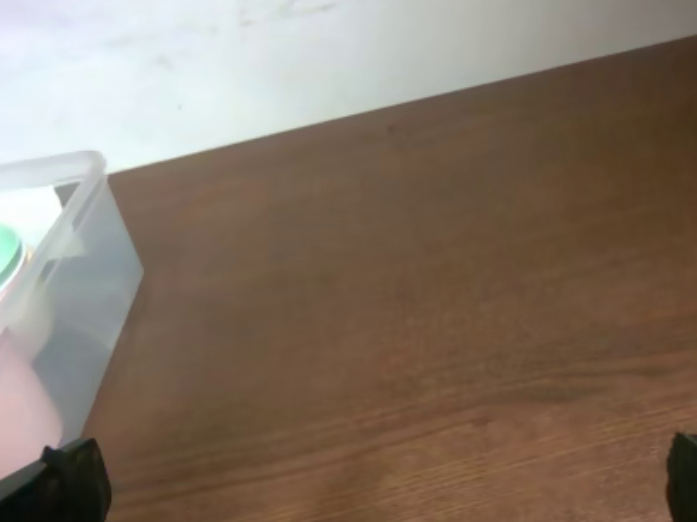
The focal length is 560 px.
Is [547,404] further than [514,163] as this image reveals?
No

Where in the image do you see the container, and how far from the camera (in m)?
(88, 267), 0.350 m

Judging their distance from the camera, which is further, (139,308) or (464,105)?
(464,105)

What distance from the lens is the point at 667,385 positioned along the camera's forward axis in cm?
27.1

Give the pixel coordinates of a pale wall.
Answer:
[259, 28]

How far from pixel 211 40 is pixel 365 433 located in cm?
42.7

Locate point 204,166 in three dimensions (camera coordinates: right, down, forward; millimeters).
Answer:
(-146, -97, 577)

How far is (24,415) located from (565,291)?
11.97 inches

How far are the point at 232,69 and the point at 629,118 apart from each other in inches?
15.19

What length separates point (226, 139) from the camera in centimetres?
60.7

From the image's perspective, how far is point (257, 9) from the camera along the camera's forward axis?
0.538 meters

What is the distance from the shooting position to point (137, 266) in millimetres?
432

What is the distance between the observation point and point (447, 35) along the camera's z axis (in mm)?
580

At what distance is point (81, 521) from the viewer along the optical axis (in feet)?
0.295

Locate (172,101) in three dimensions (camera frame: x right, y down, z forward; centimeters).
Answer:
(-17.9, -16.3, 57.6)

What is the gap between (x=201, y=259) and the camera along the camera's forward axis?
0.441 m

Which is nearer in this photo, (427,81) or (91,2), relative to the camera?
(91,2)

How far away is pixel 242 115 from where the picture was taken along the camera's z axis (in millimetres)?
595

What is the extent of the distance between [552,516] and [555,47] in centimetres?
52.9
